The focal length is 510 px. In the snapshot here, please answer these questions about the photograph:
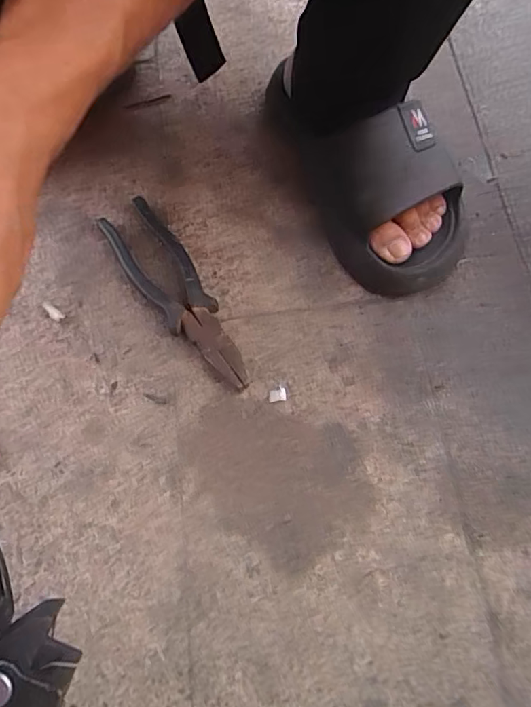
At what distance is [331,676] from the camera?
338 millimetres

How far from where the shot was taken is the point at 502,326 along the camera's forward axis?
42.1cm

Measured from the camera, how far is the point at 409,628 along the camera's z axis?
1.128 feet

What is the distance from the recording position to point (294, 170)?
45.8cm

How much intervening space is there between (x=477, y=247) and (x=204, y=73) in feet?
0.93

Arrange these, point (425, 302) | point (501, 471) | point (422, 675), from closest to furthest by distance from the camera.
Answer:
point (422, 675), point (501, 471), point (425, 302)

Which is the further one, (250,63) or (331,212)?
(250,63)

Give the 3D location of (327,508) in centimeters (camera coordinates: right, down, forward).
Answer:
(4.6, 11.4, 37.3)

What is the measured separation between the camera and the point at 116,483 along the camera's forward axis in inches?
15.12

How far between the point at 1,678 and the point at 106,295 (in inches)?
12.53

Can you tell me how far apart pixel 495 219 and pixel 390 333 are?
0.492ft

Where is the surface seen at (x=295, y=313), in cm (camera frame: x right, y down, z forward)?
(2.5, -3.4, 42.6)

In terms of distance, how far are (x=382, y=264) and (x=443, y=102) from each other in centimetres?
20.5

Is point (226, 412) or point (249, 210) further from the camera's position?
point (249, 210)

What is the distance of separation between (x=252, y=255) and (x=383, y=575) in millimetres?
274

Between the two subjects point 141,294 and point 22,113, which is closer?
point 22,113

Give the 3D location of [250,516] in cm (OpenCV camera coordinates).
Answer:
(-1.1, 12.1, 37.4)

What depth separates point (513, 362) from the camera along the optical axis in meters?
0.41

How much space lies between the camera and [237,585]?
35.6 cm

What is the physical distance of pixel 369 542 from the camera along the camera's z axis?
36.5 cm

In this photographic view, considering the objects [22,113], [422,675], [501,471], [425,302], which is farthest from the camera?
[425,302]

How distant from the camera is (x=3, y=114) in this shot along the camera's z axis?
0.18 meters

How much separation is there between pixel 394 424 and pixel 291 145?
25.8 cm
